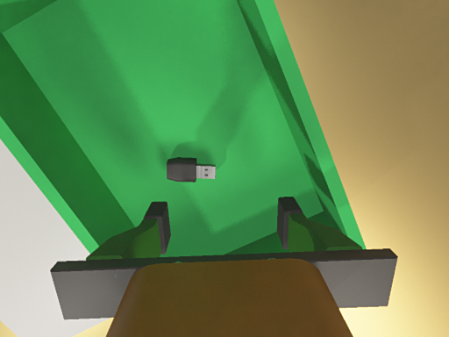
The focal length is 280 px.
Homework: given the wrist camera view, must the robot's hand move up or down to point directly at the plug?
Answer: Up, in its own frame.
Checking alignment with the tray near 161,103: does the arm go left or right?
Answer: That's left.
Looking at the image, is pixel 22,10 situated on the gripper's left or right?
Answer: Left.
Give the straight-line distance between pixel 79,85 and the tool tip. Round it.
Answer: Looks like 4 in.
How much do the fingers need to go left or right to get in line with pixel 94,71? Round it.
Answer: Looks like 3 in left.
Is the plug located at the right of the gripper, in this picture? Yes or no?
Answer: No
